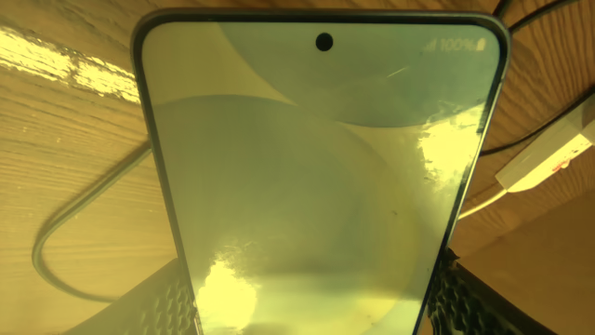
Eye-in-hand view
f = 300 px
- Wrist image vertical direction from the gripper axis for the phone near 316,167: Up
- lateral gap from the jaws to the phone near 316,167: Right: 0.2 inches
